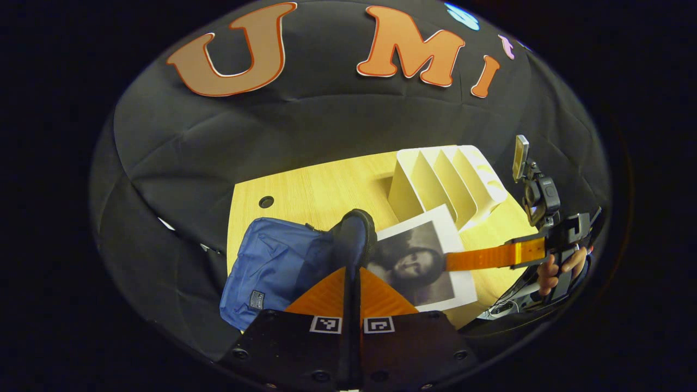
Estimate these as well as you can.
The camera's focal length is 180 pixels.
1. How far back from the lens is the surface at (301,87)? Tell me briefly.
The surface at (301,87) is at a depth of 36.8 cm.
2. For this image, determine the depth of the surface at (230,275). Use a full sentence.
Along the camera's viewing axis, the surface at (230,275) is 29.2 cm out.
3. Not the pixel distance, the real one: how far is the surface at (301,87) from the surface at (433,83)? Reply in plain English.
Straight-line distance, the surface at (301,87) to the surface at (433,83): 43.0 cm.
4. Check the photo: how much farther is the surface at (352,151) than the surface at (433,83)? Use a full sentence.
Compared with the surface at (433,83), the surface at (352,151) is farther from the lens by 28.0 cm.
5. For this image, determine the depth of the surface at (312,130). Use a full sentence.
As far as I can tell, the surface at (312,130) is 53.1 cm from the camera.
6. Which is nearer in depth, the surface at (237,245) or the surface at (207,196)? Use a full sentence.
Depth-wise, of the surface at (237,245) and the surface at (207,196), the nearer is the surface at (237,245).
